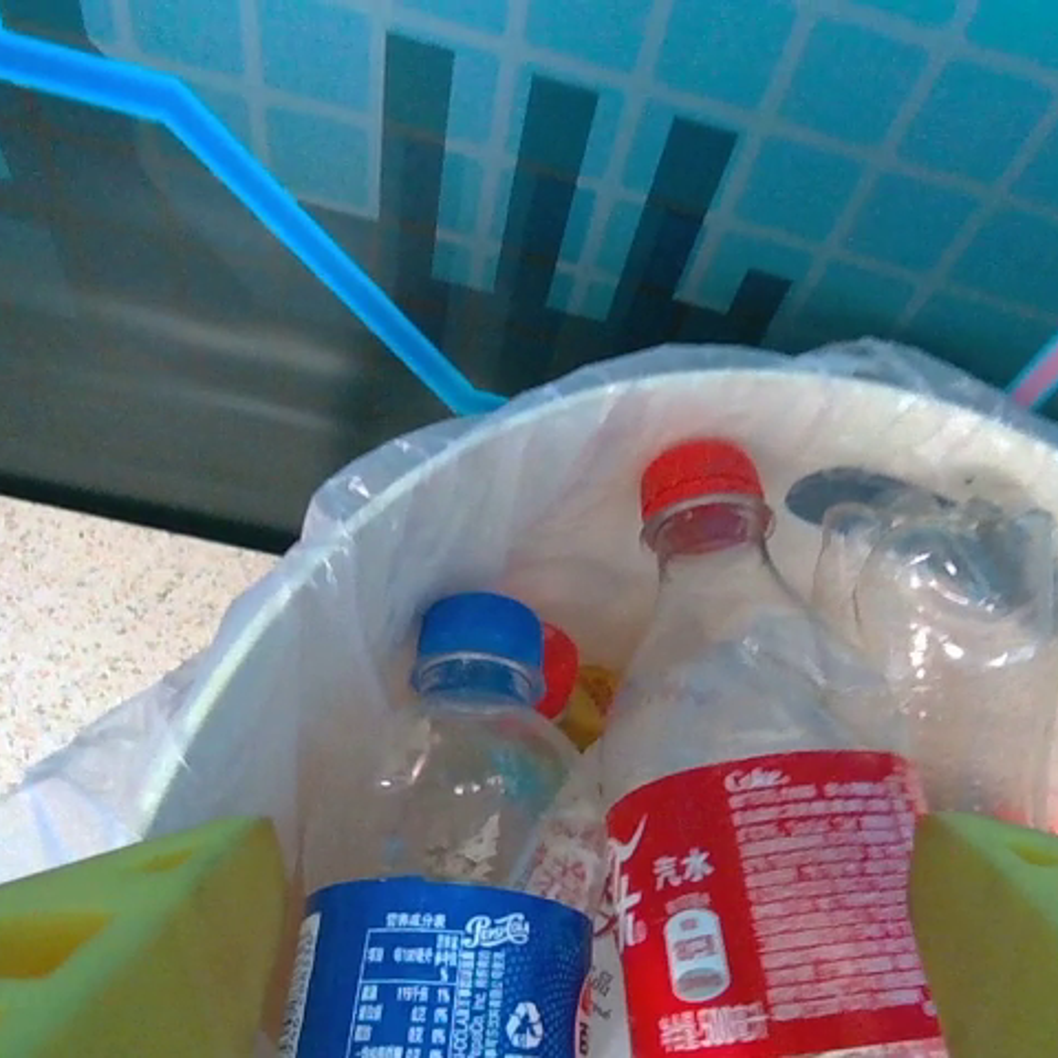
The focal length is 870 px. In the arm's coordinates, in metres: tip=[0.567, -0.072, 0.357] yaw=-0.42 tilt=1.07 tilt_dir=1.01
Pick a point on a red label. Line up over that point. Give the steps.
Red label: pixel (757, 904)
Spot straight below the gripper: (499, 953)
Error right in the image ≈ 0.038 m
Error up in the image ≈ 0.005 m
Image right, in the arm's axes = (cos(yaw), sin(yaw)) = (cos(-0.42), sin(-0.42)) = (0.913, -0.408)
Image up, in the arm's axes = (-sin(yaw), cos(yaw)) = (0.408, 0.913)
Move = error right * image right + error up * image up = 0.038 * (0.913, -0.408) + 0.005 * (0.408, 0.913) = (0.037, -0.011) m
New position = tip + move = (0.567, -0.072) + (0.037, -0.011) = (0.604, -0.083) m
Length of the move = sqrt(0.037^2 + (-0.011)^2) = 0.039 m
Lined up to begin with (within 0.02 m)? 0.039 >= 0.02, so no
